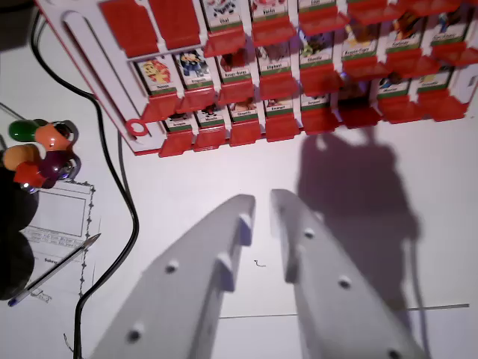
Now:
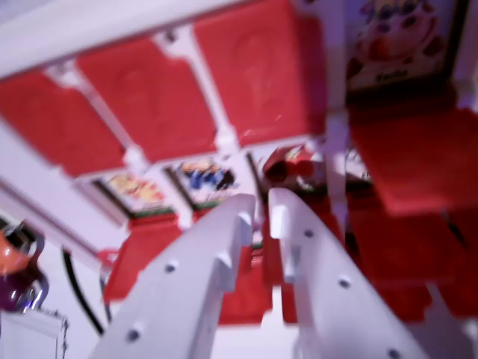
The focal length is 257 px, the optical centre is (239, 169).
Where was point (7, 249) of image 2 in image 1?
[55, 133]
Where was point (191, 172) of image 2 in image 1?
[185, 62]
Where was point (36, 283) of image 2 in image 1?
[72, 160]
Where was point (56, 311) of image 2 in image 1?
[85, 182]
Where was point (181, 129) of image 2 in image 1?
[184, 29]
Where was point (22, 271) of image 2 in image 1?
[63, 151]
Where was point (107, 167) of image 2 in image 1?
[147, 52]
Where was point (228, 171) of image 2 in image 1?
[204, 62]
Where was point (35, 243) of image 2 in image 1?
[72, 134]
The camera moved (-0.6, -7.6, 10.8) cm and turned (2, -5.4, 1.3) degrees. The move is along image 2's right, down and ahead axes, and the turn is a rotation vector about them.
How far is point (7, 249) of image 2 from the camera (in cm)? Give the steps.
Same point in image 1: (55, 133)
Lens distortion: small
Without the rotation = (55, 133) rotated by (-2, 5.4, -1.3) degrees = (89, 148)
Disparity in y = 148 − 249 = -101 px
Pixels from centre = 148 − 169 = -21 px
Depth = (focal length × move down − pixels from centre × move ahead) ÷ disparity = (257 × (-7.6) − (-21) × 10.8) ÷ (-101) = (-1953.2 − (-226.8)) ÷ (-101) = -1726.4 ÷ (-101) = 17.1 cm
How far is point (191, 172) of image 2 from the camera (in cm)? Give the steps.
Same point in image 1: (185, 62)
Lens distortion: small
Without the rotation = (185, 62) rotated by (-2, 5.4, -1.3) degrees = (208, 75)
Disparity in y = 75 − 172 = -97 px
Pixels from centre = 75 − 169 = -94 px
Depth = (focal length × move down − pixels from centre × move ahead) ÷ disparity = (257 × (-7.6) − (-94) × 10.8) ÷ (-97) = (-1953.2 − (-1015.2)) ÷ (-97) = -938 ÷ (-97) = 9.7 cm
